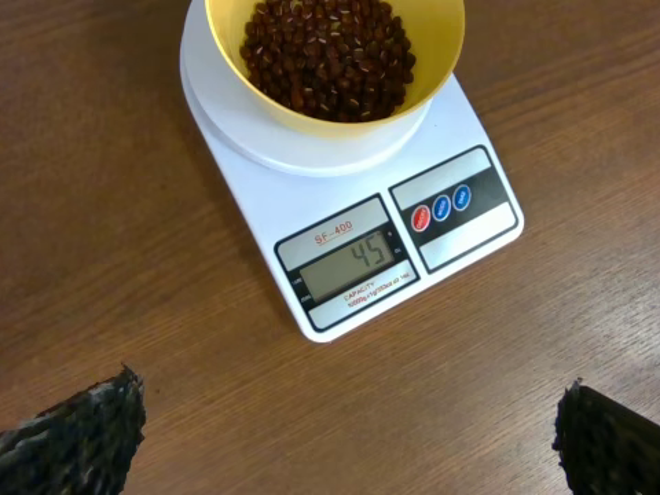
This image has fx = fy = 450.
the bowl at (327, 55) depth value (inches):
9.2
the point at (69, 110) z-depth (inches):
10.6
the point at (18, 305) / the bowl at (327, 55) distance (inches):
8.4
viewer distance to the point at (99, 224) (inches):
10.3
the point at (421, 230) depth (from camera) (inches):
10.2
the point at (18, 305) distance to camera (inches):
9.9
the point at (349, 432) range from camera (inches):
10.1
